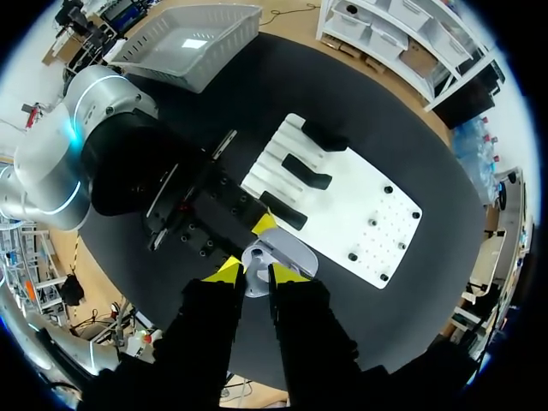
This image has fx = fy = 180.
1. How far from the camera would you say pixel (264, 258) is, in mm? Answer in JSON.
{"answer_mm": 125}
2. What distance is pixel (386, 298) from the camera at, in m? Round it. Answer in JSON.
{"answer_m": 0.23}
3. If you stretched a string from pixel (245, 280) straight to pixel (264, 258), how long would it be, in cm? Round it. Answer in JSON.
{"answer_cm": 3}
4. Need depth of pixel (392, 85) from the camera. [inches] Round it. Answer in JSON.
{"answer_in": 39}
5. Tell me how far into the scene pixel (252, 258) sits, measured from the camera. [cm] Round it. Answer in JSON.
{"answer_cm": 12}
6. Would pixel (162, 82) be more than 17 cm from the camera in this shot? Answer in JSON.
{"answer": true}
